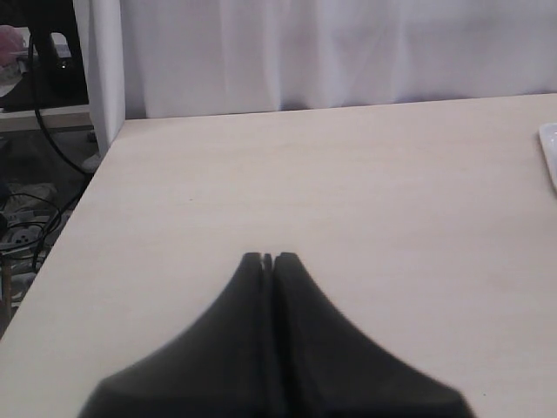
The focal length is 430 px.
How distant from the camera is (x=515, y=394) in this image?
28.0 cm

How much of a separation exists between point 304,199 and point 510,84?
446mm

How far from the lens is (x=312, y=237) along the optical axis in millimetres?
419

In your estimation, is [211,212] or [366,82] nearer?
[211,212]

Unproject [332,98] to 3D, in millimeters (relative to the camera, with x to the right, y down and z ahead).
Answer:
(89, -143, 677)

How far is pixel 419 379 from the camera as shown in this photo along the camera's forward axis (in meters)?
0.06

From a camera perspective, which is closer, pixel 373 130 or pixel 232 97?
pixel 373 130

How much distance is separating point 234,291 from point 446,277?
0.32 meters

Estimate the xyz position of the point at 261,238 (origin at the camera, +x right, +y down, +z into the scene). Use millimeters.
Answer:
(-15, 48, 421)

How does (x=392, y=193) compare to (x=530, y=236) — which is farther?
(x=392, y=193)

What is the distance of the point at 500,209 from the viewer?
0.45m

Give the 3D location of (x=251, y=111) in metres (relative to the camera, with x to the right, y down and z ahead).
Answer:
(-0.039, -0.124, 0.677)

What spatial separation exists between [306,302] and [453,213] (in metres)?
0.39

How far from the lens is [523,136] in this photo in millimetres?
576

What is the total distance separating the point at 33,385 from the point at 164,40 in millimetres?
468

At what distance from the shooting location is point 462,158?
0.54 metres

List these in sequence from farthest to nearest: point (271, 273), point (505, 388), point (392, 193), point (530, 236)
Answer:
point (392, 193), point (530, 236), point (505, 388), point (271, 273)

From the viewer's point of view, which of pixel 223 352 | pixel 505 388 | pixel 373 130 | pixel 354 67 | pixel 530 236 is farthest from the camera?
pixel 354 67

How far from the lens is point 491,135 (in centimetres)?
58.3

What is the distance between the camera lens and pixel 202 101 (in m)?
0.67

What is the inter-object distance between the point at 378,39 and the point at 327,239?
0.37m

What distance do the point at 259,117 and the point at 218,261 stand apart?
32.5 centimetres

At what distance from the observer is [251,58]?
2.073 ft
